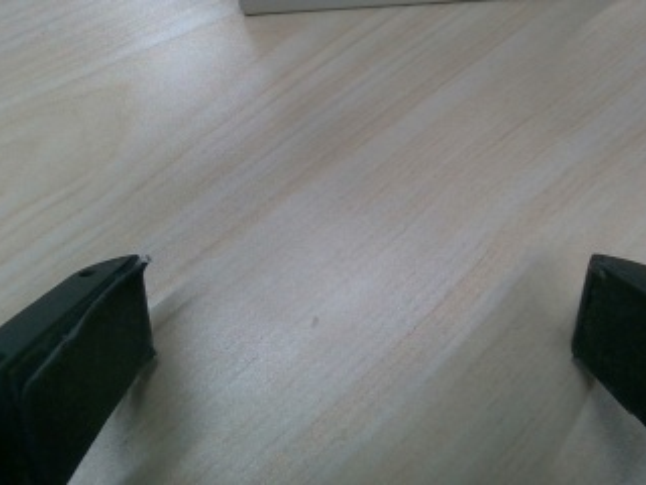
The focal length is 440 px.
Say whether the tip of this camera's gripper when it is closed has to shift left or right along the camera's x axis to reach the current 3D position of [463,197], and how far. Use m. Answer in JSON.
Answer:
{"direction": "right", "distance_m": 0.029}

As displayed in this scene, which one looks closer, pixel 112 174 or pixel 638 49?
pixel 112 174

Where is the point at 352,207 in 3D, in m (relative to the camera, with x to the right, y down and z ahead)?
(0.008, -0.009, 0.115)

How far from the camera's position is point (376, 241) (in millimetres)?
111

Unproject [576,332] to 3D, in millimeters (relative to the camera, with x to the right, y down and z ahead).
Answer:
(54, 19, 94)

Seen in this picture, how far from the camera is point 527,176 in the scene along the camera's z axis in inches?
4.73

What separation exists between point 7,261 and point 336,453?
91mm

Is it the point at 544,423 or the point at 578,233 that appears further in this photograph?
the point at 578,233

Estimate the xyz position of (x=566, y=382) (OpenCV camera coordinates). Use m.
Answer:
(0.053, 0.031, 0.096)

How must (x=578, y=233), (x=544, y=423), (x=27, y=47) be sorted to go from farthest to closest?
(x=27, y=47) → (x=578, y=233) → (x=544, y=423)

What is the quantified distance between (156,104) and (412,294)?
0.093 metres

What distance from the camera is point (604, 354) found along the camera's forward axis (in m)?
0.080

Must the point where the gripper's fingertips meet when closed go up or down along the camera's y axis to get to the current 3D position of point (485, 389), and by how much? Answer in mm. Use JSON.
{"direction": "down", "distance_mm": 24}

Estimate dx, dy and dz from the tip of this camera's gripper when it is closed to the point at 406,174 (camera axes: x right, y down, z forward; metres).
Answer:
(0.015, -0.026, 0.006)

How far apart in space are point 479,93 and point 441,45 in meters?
0.023

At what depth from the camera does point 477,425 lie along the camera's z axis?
92mm

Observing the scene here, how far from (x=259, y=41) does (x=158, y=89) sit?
36mm

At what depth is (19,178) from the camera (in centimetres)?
11.8

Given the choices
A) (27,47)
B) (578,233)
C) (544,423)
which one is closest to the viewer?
(544,423)

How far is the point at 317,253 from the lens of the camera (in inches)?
4.30

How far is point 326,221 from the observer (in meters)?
0.113

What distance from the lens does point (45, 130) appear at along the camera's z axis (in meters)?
0.125

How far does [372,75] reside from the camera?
5.36 inches

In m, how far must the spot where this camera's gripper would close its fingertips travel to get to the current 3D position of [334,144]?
0.037

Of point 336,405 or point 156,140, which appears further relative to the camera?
point 156,140

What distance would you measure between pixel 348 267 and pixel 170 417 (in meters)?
0.052
